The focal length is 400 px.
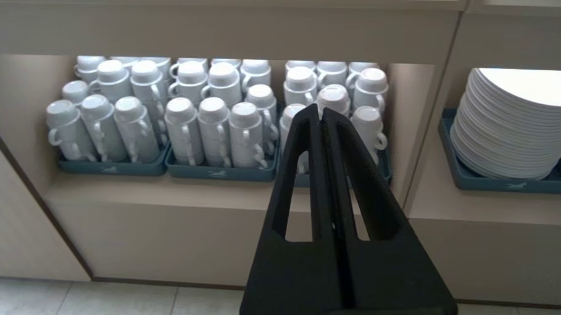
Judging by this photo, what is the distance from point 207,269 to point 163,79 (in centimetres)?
51.9

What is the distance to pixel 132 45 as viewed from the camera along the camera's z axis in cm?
61.2

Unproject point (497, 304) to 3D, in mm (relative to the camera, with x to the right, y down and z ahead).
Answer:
(613, 415, 1141)

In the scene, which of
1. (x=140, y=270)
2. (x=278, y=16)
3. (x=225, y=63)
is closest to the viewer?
(x=278, y=16)

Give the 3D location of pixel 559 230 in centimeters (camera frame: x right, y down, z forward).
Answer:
(61.0, 16.0, 87.5)

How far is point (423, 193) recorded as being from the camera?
92.5 cm

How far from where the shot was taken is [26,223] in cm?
98.3

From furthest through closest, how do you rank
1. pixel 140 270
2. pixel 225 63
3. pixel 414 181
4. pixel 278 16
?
pixel 140 270 > pixel 225 63 > pixel 414 181 > pixel 278 16

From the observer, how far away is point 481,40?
0.561m

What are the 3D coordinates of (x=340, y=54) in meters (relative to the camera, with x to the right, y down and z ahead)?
(0.091, -0.155, 0.597)

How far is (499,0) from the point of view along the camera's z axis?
52.3 cm

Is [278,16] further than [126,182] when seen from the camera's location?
No

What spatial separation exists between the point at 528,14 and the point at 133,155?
82.2 cm

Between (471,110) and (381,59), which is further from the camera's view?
(471,110)

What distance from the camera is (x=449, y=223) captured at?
2.903 ft

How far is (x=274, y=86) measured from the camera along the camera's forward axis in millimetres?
994

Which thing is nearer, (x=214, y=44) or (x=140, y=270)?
(x=214, y=44)

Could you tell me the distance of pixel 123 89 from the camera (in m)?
0.937

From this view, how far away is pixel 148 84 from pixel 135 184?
0.784 feet

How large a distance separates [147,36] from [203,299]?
32.51 inches

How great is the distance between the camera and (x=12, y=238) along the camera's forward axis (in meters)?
1.038

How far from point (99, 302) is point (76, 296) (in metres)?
0.074

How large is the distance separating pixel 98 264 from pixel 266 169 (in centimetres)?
58.4
